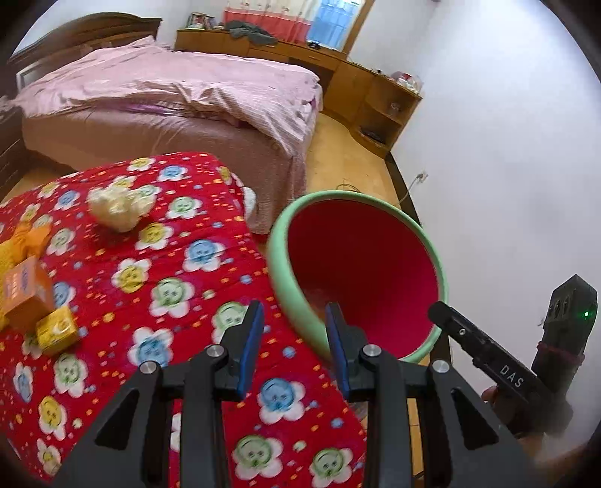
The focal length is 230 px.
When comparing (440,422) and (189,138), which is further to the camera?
(189,138)

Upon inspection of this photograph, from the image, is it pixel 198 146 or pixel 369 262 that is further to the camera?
pixel 198 146

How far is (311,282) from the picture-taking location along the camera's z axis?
0.45 meters

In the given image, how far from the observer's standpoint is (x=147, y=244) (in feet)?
0.64

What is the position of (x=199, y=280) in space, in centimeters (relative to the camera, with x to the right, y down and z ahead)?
(-8.7, 2.8, 19.0)

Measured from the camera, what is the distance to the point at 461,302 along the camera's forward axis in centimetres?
84.7

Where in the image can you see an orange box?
(26,291)

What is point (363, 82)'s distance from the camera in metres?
2.07

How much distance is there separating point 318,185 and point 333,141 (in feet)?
2.93

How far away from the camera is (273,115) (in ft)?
1.96

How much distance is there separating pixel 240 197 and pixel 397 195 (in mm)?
1655

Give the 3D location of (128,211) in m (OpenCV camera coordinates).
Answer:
(-0.161, -0.035, 0.175)

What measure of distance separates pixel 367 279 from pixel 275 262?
0.25 metres

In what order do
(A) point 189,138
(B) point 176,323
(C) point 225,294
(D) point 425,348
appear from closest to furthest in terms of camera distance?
(B) point 176,323, (C) point 225,294, (D) point 425,348, (A) point 189,138

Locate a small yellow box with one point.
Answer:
(57, 330)

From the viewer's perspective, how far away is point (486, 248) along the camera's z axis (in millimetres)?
783

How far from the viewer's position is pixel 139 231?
7.83 inches

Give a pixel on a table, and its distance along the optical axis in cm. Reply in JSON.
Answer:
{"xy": [195, 262], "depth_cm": 19.9}

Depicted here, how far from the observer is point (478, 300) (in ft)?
2.47

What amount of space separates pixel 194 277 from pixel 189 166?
0.594 feet
